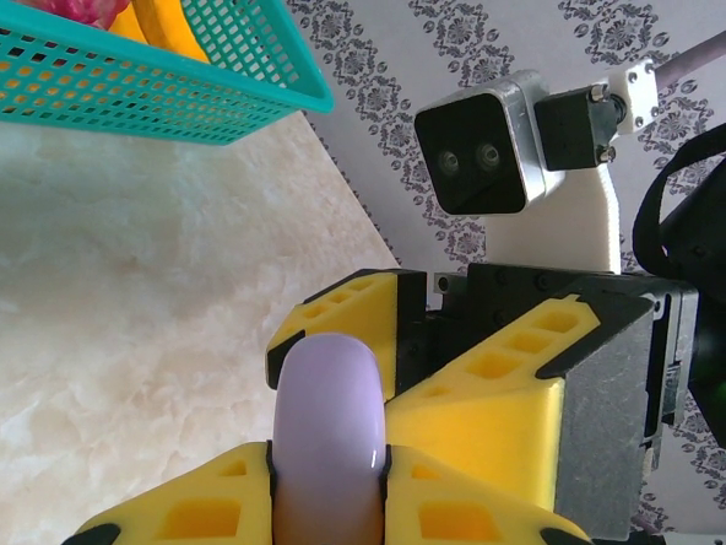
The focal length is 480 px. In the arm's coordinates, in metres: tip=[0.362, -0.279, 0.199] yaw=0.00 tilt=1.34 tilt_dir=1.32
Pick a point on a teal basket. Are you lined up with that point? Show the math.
Teal basket: at (19, 64)
Going straight down, the gripper lands: below the image
Offset right in the image: about -0.107 m
Offset up in the image: about 0.203 m
Image right, in the arm's axes = (cos(yaw), sin(yaw)) = (cos(0.00), sin(0.00)) = (1.000, 0.000)
Image up, in the arm's axes = (-sin(yaw), cos(yaw)) = (0.000, 1.000)
Move = offset right * image right + offset up * image up = -0.107 * (1.000, 0.000) + 0.203 * (0.000, 1.000) = (-0.107, 0.203) m
New position = tip + move = (0.362, -0.279) + (-0.107, 0.203) = (0.255, -0.076) m
Distance to move = sqrt((-0.107)^2 + 0.203^2) = 0.229 m
Lined up (within 0.02 m)? 0.229 >= 0.02, so no
